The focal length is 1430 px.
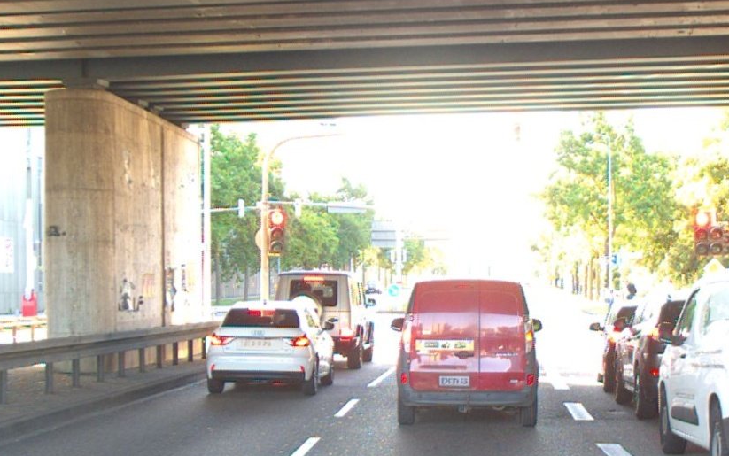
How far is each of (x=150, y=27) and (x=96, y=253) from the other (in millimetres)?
5725

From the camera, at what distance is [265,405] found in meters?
20.7

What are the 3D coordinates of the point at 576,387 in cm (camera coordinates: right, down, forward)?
(370, 265, 2475)

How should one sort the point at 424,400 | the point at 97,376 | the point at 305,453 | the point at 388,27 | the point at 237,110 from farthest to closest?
1. the point at 237,110
2. the point at 97,376
3. the point at 388,27
4. the point at 424,400
5. the point at 305,453

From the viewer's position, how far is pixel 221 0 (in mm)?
18453

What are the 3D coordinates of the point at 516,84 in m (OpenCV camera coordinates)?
(2.88, -2.58, 27.07)

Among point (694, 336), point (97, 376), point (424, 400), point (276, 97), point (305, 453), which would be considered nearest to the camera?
point (694, 336)

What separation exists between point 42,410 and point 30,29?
242 inches

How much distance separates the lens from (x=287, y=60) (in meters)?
25.2

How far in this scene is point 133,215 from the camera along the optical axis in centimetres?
2666

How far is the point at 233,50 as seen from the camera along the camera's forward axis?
2233 cm

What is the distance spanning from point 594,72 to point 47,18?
32.3 ft

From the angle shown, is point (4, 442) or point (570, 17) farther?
point (570, 17)

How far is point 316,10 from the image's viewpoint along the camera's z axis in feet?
63.1

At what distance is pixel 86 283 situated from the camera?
2500 centimetres

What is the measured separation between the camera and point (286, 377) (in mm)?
22232

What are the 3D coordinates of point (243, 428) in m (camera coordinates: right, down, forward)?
(-1.44, 2.29, 17.01)

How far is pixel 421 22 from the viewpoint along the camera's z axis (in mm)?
20233

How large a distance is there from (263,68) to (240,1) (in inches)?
268

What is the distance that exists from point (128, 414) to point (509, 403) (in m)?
5.20

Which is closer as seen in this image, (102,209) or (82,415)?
(82,415)

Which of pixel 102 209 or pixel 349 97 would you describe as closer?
pixel 102 209

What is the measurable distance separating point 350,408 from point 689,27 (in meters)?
7.21
